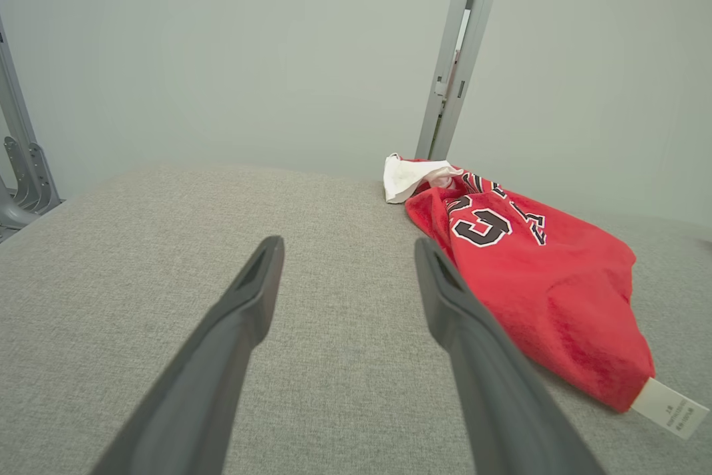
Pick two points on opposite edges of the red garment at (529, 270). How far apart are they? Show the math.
Real size ≈ 24.2 cm
Edge pixels: (412, 197), (647, 344)
Size in the image = √((647 - 412)² + (344 - 197)²) = 277 px
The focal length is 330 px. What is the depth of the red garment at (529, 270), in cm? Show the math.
Distance from the camera = focal length · real size / size in the image = 330 · 24.2 / 277 = 28.8 cm
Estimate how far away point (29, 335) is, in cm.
22.1
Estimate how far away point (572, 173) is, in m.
0.800
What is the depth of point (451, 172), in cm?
38.4
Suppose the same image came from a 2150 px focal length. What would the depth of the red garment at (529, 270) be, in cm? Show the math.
Distance from the camera = focal length · real size / size in the image = 2150 · 24.2 / 277 = 187.8 cm
